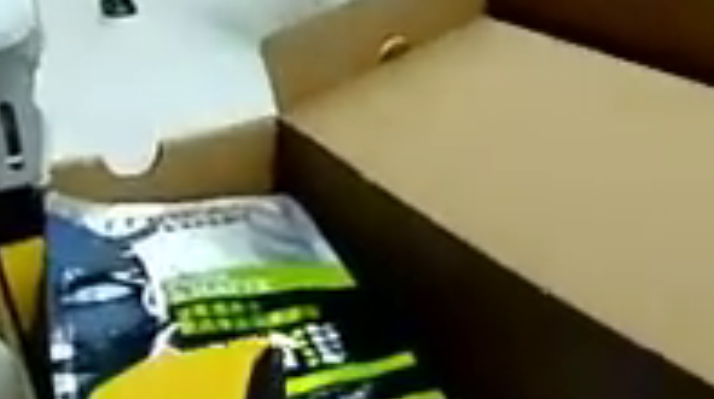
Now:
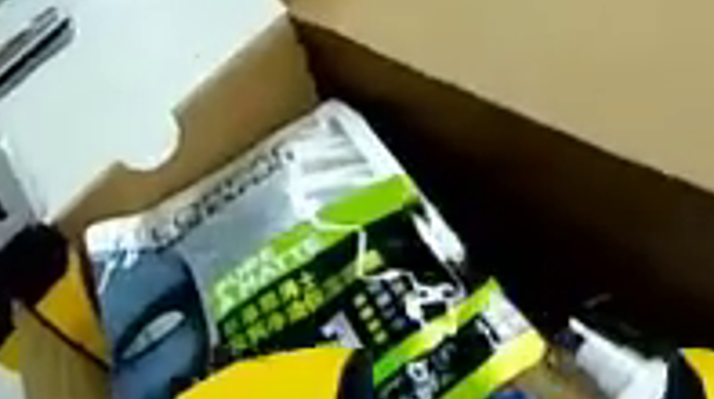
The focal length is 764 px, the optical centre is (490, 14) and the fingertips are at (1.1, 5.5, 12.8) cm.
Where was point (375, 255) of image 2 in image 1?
[314, 309]
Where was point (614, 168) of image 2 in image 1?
[531, 299]
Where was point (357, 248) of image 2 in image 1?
[299, 300]
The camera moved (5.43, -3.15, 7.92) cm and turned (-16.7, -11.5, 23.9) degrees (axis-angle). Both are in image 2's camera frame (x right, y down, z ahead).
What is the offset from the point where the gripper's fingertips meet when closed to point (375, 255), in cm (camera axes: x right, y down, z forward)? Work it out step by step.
Match in image 1: (314, 309)
Lens distortion: large, but it has little effect on this depth
Corrected for the turn = (314, 309) rotated by (16.7, 11.5, -23.9) degrees = (553, 87)
Disparity in x = 553 - 375 = 178 px
Pixels from centre = 553 - 490 = 63 px
Depth = (focal length · move right - pixels from centre · move ahead) / disparity = (764 · 5.43 - 63 · 7.92) / 178 = (4148.52 - 498.96) / 178 = 3649.56 / 178 = 20.5 cm
Right of the camera ≈ -3.2 cm
Down from the camera ≈ 6.8 cm
From the fingertips = (right, down, depth) - fingertips = (-3.2, 6.8, 20.5) - (1.1, 5.5, 12.8) = (-4.3, 1.3, 7.7) cm
Between the fingers? no
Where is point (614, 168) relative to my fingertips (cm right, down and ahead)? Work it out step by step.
Match in image 1: (531, 299)
Lens distortion: too large to triangulate
Estimated depth ≈ 15.6 cm
Right of the camera = (x - centre x) · depth / focal length = (614 - 490) · 15.6 / 764 = 2.5 cm
Down from the camera = (y - centre y) · depth / focal length = (168 - 14) · 15.6 / 764 = 3.1 cm
From the fingertips = (right, down, depth) - fingertips = (2.5, 3.1, 15.6) - (1.1, 5.5, 12.8) = (1.4, -2.4, 2.8) cm
Between the fingers? no
